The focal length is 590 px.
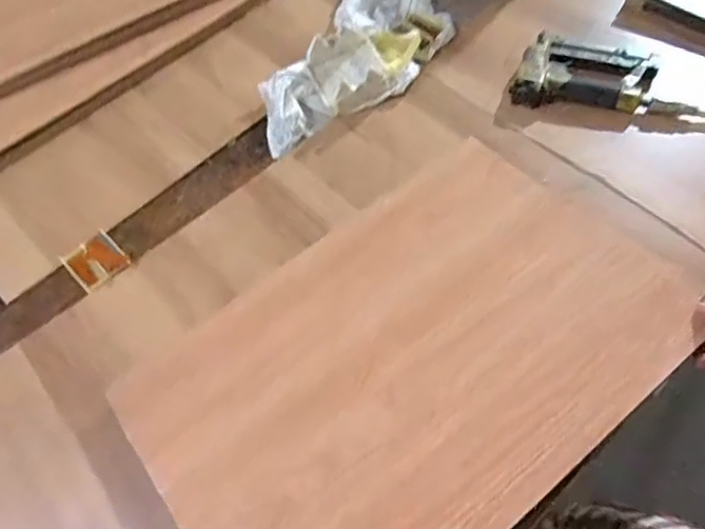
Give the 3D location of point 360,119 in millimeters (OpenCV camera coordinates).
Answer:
(12, -213, 863)

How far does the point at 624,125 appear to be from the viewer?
0.818m

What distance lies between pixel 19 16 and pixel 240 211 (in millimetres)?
716

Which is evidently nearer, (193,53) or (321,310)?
(321,310)

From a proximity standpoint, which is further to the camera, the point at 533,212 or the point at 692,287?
the point at 533,212

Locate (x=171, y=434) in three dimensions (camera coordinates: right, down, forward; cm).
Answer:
(-18.9, 17.7, 61.8)

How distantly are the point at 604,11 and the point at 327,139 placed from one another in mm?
579

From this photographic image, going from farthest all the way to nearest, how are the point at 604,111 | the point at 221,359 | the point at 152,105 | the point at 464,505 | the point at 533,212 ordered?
1. the point at 152,105
2. the point at 604,111
3. the point at 533,212
4. the point at 221,359
5. the point at 464,505

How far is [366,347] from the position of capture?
639mm

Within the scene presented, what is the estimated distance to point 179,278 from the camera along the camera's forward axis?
2.425ft

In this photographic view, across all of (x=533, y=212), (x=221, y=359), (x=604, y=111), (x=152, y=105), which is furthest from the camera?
(x=152, y=105)

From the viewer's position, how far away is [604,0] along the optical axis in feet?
3.410

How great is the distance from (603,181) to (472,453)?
15.78 inches

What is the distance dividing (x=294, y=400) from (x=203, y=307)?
0.561ft

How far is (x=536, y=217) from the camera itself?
2.424ft

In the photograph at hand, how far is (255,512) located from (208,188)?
17.39 inches

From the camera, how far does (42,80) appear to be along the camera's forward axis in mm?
915

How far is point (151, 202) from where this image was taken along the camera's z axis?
0.816 m

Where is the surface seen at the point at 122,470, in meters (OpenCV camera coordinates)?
(-0.238, 0.212, 0.614)

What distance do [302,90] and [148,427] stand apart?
514mm

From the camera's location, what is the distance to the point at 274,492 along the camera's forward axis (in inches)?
23.08

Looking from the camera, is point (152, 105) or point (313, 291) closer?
point (313, 291)

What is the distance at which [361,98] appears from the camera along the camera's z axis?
853 millimetres
